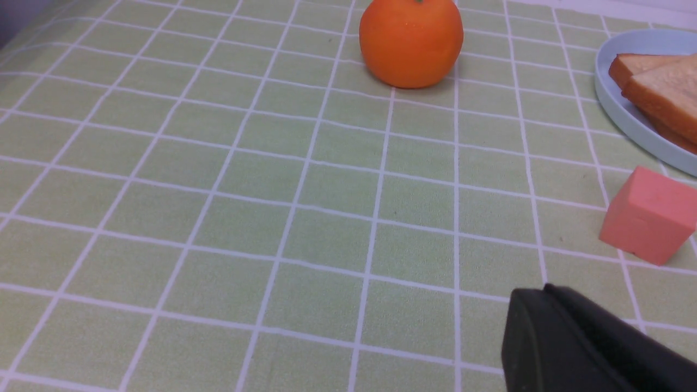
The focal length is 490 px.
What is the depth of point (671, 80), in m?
0.352
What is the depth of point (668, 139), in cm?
35.2
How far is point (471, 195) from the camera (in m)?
0.307
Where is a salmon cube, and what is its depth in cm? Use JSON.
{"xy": [648, 214], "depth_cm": 26.6}
